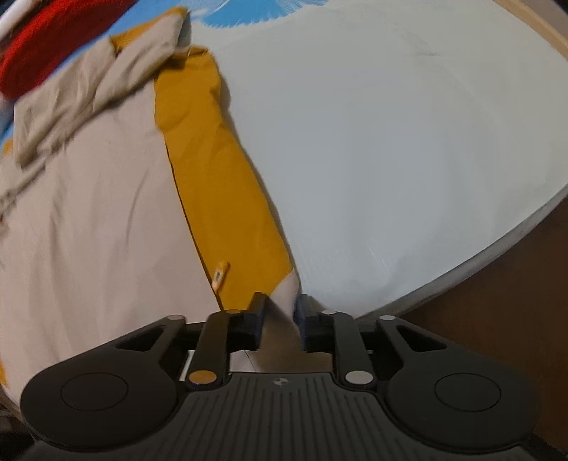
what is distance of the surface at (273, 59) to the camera 24.2 centimeters.
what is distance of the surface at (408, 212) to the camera 16.6 centimeters.
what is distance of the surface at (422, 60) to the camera 20.6 centimeters.
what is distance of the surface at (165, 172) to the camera 20.6 centimeters.
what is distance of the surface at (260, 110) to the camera 21.9 centimeters.
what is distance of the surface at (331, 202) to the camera 17.9 centimeters.
